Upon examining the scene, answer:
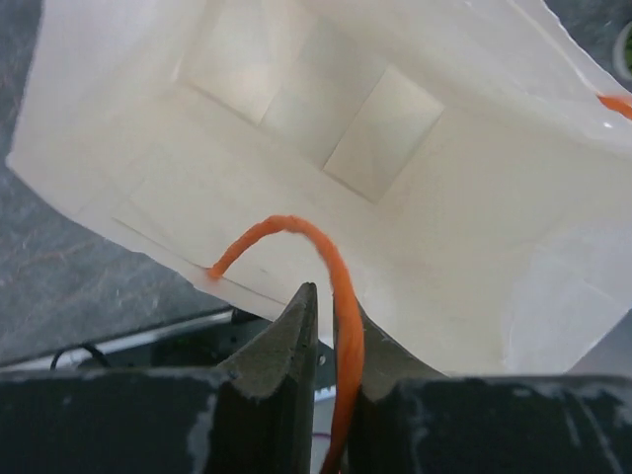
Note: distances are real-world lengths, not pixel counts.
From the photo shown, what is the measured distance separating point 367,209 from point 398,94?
0.106 meters

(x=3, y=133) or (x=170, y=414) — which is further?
(x=3, y=133)

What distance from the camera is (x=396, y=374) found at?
73 mm

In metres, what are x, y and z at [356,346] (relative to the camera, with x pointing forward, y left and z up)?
(0.089, -0.009, -0.023)

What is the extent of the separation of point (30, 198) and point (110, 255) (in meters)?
0.078

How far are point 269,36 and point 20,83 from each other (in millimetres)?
202

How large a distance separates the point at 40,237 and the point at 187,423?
0.417 meters

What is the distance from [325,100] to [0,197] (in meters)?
0.289

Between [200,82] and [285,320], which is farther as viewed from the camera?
[200,82]

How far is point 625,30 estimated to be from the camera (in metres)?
0.409

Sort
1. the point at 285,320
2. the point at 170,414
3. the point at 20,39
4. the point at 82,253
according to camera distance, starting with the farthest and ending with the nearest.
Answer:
the point at 82,253
the point at 20,39
the point at 285,320
the point at 170,414

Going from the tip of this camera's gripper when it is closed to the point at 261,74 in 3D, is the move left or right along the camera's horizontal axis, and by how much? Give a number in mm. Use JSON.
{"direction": "left", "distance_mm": 50}

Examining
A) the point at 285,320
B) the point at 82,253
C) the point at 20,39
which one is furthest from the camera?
the point at 82,253

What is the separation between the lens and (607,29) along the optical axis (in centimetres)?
41.0

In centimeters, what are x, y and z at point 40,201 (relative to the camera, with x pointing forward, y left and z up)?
(37.1, 23.5, 3.0)

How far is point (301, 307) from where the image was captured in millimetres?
117

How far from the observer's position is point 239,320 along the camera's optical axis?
0.426 m

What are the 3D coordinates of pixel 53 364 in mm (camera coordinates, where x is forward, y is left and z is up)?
(411, 249, -122)

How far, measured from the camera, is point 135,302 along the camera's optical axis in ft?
1.340

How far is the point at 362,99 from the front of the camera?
382 millimetres

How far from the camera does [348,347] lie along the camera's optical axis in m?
0.090

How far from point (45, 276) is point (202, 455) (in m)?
0.428

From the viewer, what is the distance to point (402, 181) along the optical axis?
0.383 m

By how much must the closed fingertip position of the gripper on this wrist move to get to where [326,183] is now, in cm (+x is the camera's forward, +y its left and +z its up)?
(24.1, -0.7, 6.8)

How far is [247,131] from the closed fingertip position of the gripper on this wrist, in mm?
262

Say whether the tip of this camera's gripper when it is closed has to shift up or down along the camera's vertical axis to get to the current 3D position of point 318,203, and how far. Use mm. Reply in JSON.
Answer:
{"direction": "up", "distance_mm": 48}

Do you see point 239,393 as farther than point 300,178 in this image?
No
